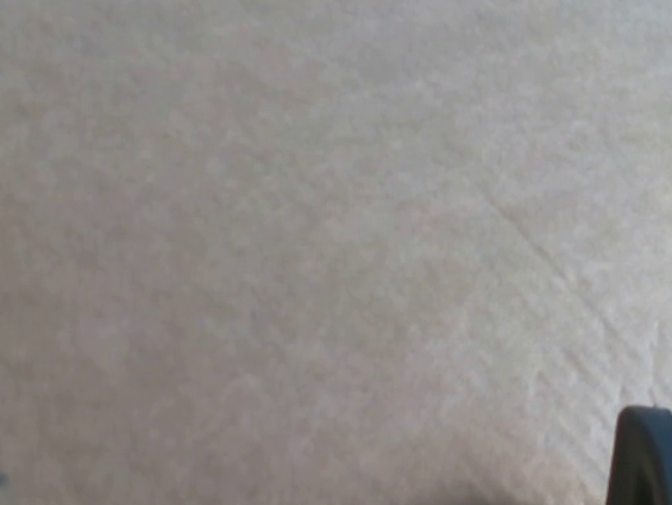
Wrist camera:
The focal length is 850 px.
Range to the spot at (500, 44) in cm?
Close to 18.5 cm.
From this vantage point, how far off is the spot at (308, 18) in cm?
Its depth is about 16.8 cm.
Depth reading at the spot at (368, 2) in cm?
17.8 cm.
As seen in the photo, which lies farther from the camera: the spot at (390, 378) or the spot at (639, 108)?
It's the spot at (639, 108).
